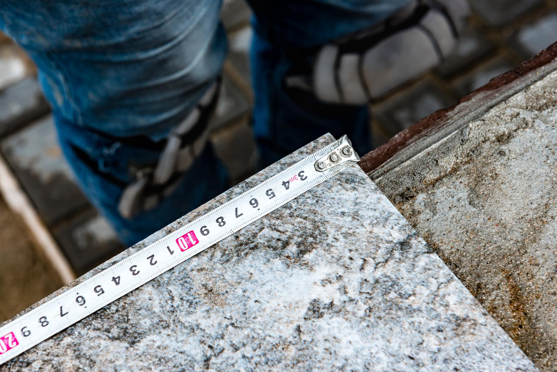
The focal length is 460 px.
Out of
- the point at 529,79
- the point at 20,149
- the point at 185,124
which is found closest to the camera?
the point at 529,79

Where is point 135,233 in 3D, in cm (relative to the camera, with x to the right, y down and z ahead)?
(-51, 17, 166)

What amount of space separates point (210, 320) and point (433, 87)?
5.58ft

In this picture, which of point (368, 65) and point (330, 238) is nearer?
point (330, 238)

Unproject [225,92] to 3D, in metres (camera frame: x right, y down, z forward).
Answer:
(-0.24, -0.43, 2.16)

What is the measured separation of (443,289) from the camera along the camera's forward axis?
0.79 metres

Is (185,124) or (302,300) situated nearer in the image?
(302,300)

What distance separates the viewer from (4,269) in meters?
1.90

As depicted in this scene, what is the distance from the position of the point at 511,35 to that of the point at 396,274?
1843 millimetres

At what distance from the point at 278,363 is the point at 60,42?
2.72 feet

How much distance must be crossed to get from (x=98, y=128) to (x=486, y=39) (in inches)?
70.3

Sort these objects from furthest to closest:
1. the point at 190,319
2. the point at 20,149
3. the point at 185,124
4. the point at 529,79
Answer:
the point at 20,149 > the point at 185,124 > the point at 529,79 > the point at 190,319

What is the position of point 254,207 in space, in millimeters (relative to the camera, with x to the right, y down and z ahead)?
(-46, 41, 881)

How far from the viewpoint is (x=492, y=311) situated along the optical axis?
0.83 meters

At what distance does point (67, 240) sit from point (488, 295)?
167 cm

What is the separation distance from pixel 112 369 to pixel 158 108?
0.75m

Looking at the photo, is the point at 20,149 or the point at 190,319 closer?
the point at 190,319

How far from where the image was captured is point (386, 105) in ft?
6.92

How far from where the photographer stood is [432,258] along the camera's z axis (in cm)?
82

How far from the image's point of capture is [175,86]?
1.26 meters

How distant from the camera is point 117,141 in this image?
1381 mm

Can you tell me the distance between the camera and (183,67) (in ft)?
3.99

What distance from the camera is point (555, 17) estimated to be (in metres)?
2.18
